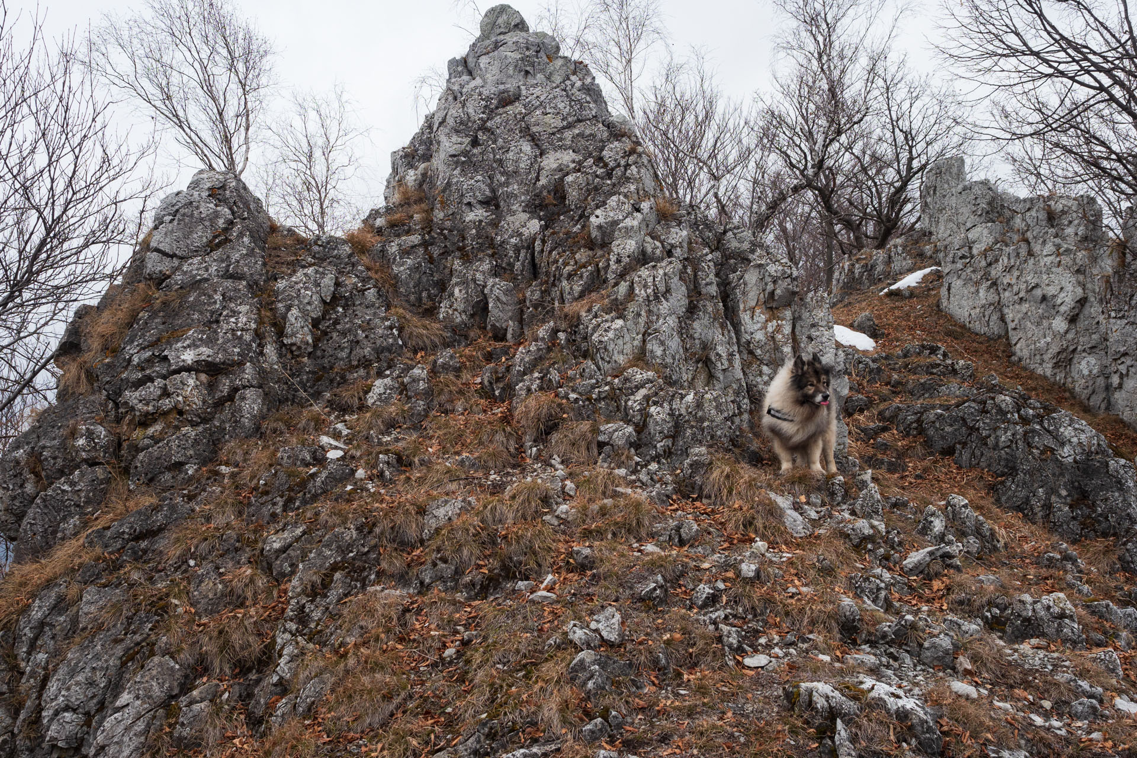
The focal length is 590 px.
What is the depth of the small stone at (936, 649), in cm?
472.7
